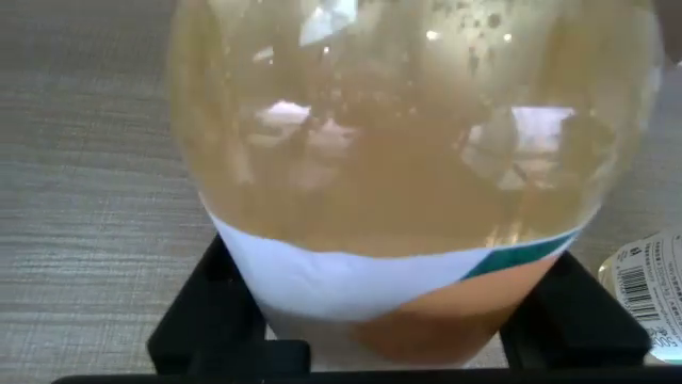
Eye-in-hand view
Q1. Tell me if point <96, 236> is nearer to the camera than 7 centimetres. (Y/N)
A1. N

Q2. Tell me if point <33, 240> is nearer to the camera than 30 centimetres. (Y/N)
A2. Y

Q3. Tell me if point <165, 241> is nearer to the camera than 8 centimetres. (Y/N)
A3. N

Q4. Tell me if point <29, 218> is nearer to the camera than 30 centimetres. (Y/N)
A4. Y

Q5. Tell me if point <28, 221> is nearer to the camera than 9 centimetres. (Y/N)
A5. N

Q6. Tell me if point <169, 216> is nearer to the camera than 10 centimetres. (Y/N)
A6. N

